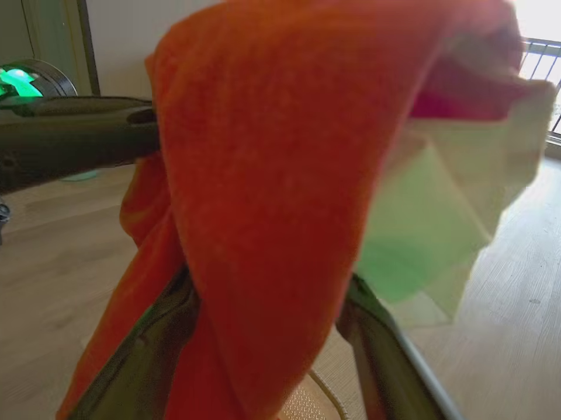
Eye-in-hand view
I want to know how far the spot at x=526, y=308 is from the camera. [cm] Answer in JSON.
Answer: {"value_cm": 90.5}
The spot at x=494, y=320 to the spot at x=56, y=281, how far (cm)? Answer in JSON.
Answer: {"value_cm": 117.7}
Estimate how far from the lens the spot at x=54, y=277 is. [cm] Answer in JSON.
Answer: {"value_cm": 68.2}
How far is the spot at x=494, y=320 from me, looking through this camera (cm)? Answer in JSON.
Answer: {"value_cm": 83.9}
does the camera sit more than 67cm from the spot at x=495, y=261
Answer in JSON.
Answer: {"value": true}
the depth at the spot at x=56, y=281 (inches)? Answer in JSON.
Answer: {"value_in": 26.6}
